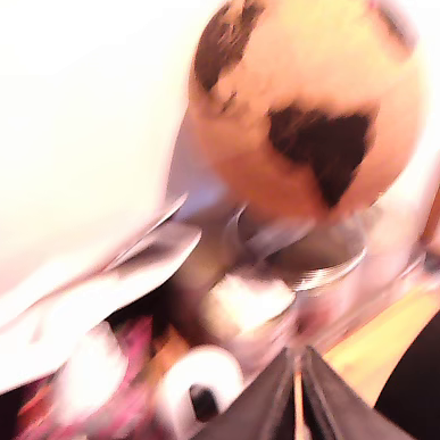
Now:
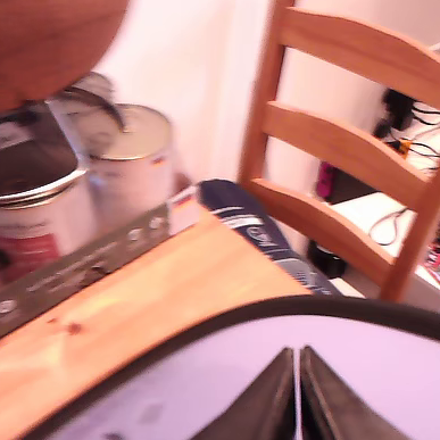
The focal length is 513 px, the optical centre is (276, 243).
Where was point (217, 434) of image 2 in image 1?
on the gripper
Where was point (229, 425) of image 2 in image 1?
on the gripper
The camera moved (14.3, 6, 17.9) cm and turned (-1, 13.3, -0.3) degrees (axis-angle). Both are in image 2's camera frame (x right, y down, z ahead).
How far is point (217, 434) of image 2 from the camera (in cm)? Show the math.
Same point in image 1: it moves with the camera, so can't triangulate
Depth: about 8.8 cm
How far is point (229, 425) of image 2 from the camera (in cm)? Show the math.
Same point in image 1: it moves with the camera, so can't triangulate
Depth: about 9.1 cm
